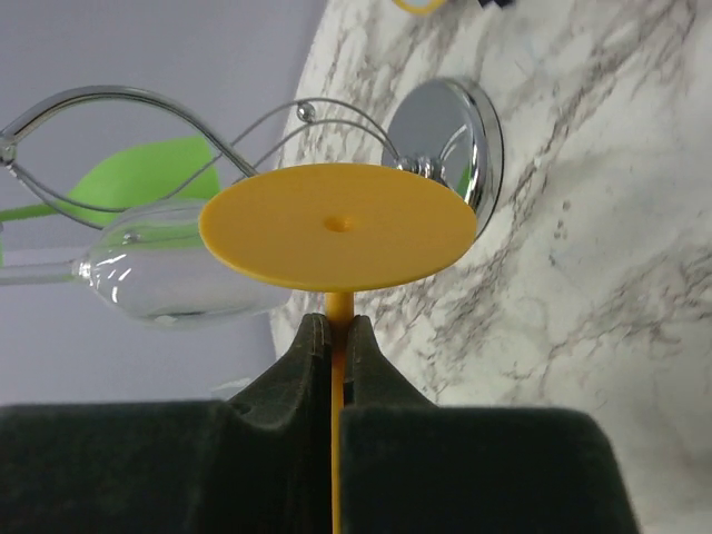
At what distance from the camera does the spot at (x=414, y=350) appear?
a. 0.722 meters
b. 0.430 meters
b.
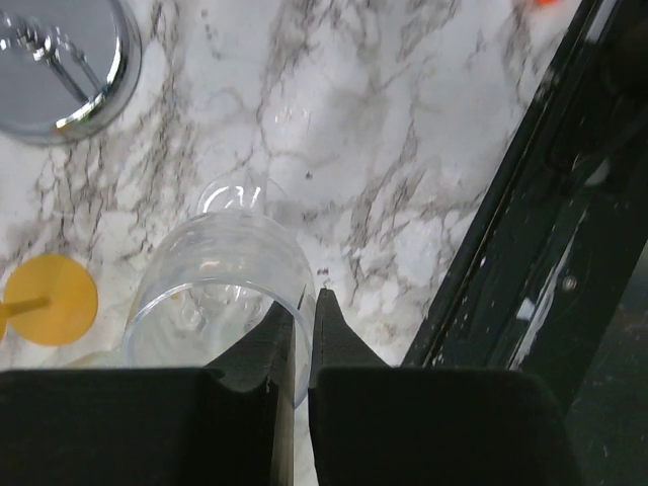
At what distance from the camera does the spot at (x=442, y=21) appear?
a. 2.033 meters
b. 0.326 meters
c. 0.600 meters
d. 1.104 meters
b.
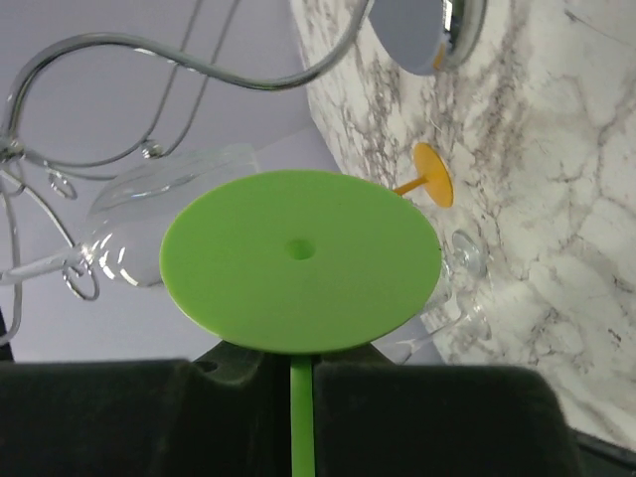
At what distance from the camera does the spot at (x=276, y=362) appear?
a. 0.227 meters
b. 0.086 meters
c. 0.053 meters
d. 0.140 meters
b.
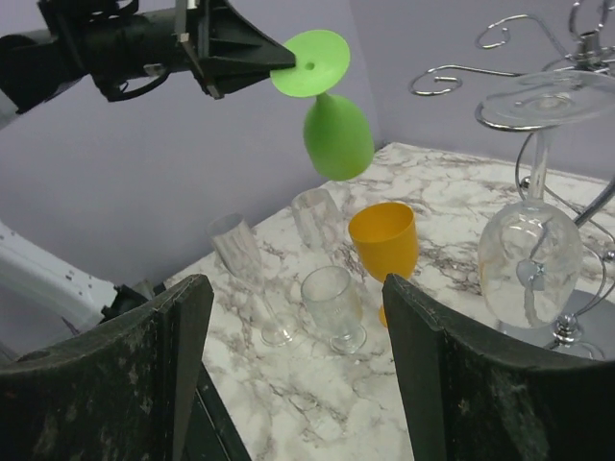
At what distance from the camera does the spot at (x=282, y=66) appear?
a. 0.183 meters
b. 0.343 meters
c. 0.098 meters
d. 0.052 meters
b.
